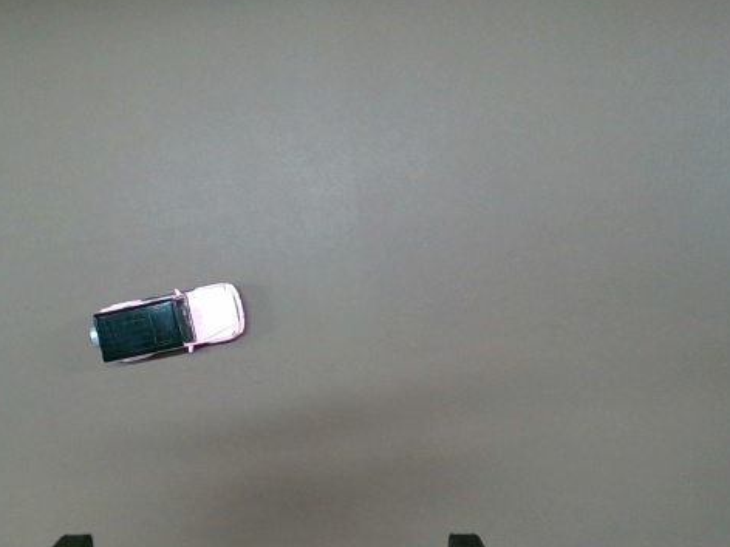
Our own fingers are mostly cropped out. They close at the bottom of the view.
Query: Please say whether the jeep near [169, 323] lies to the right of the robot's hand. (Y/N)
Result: N.
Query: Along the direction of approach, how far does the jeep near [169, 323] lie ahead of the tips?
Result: Roughly 35.4 cm.
